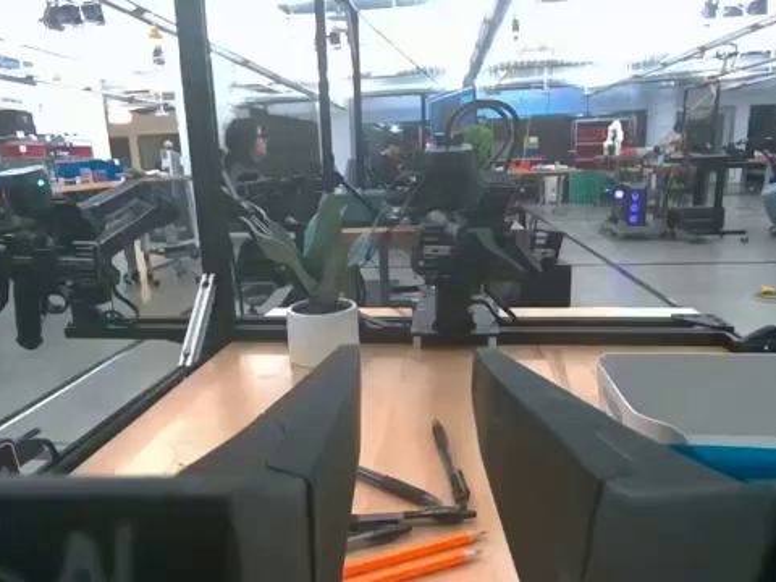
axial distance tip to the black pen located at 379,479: 26.4 cm
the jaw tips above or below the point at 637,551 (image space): above
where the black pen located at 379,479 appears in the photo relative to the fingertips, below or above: below
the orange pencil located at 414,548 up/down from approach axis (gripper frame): 23.9 cm down
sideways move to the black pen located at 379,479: 0.4 cm to the left
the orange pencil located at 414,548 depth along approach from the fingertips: 18.1 cm
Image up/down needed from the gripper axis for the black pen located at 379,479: down
